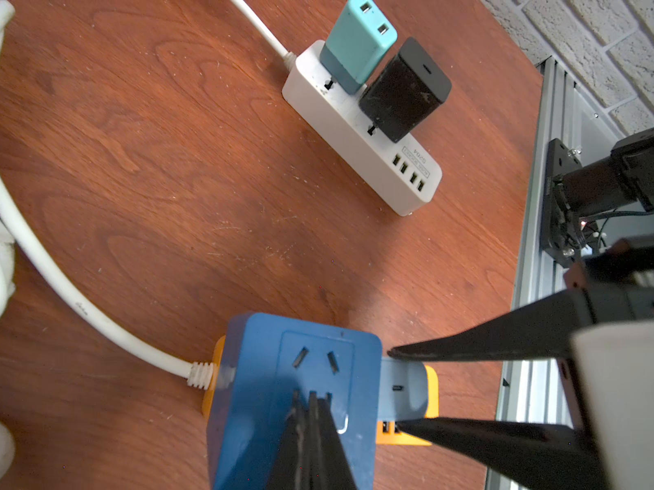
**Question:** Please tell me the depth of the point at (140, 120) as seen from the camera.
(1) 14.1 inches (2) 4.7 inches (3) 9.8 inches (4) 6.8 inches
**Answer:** 4

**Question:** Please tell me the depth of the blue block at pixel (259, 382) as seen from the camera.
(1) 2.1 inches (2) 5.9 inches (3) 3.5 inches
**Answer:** 3

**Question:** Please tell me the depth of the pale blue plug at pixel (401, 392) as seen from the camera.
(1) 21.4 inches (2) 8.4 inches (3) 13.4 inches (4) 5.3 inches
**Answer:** 4

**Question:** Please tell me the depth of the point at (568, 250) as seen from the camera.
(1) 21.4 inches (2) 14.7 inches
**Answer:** 2

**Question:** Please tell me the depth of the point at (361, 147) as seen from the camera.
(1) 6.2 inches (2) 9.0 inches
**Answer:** 2

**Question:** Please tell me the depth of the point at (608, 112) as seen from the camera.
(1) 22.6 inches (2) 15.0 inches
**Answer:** 1

